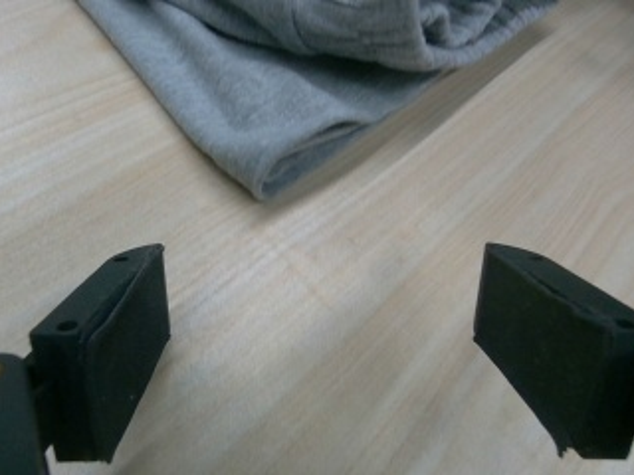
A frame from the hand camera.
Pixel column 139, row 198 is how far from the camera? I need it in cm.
12.7

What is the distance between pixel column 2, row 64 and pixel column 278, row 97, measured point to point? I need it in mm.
96

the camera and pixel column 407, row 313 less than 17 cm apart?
Yes.

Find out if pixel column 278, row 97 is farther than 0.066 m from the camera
Yes.

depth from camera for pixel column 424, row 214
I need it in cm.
15.0

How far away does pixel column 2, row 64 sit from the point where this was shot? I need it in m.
0.140

